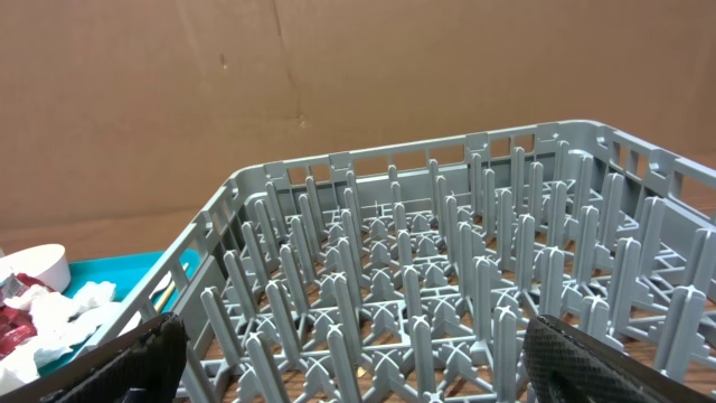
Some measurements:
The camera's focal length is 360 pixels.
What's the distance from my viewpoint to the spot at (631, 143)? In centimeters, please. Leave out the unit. 38.3
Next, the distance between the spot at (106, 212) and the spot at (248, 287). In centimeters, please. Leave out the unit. 51.3
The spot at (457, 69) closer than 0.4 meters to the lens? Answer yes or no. No
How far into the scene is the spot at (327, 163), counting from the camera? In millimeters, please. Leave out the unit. 509
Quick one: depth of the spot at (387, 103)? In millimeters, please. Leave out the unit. 570
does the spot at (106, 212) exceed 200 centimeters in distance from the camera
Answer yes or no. No
